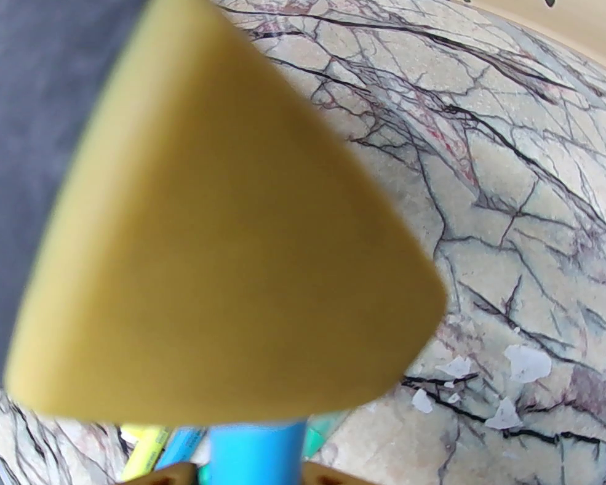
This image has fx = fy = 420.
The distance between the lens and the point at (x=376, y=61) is 0.391 m.
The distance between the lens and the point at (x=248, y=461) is 0.066 m.
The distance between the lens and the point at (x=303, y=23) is 0.454 m.
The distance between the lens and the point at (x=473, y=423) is 0.212 m.
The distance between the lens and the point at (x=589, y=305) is 0.230 m.
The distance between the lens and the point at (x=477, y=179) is 0.297 m.
